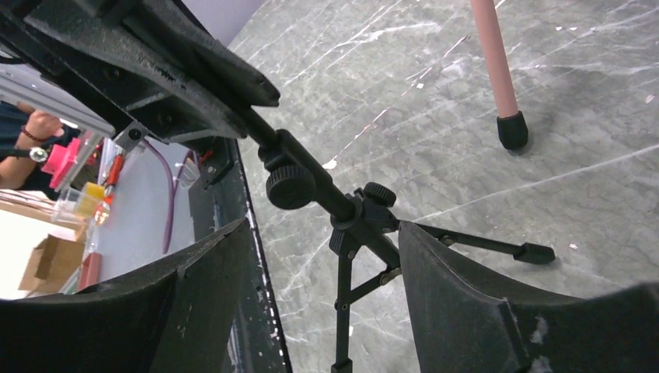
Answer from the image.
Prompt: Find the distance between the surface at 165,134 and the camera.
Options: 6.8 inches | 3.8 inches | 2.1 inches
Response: 6.8 inches

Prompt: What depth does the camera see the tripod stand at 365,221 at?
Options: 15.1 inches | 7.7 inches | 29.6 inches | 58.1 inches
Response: 7.7 inches

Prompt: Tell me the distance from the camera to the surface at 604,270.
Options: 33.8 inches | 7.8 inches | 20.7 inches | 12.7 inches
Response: 7.8 inches

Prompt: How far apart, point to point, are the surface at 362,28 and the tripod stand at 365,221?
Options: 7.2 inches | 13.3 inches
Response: 13.3 inches

